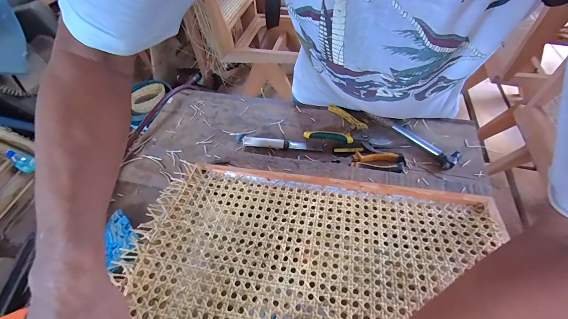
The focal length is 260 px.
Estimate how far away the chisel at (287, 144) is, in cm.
62.0
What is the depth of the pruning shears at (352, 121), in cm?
62.0
